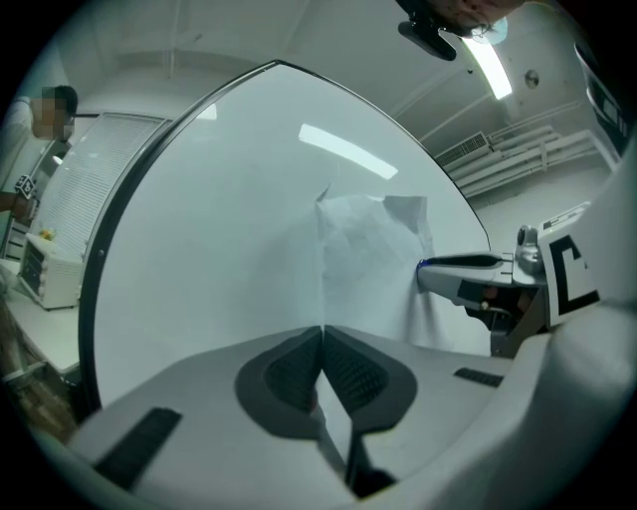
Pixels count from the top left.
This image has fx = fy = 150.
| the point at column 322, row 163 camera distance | 14.5 cm |
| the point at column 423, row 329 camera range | 15.1 cm |
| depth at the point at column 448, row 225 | 25.2 cm |
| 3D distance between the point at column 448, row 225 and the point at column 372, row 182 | 22.1 cm |
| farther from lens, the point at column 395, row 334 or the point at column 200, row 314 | The point at column 395, row 334 |
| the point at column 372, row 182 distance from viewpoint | 17.1 cm |
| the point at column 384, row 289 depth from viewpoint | 13.8 cm |
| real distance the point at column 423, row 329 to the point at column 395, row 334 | 5.1 cm |
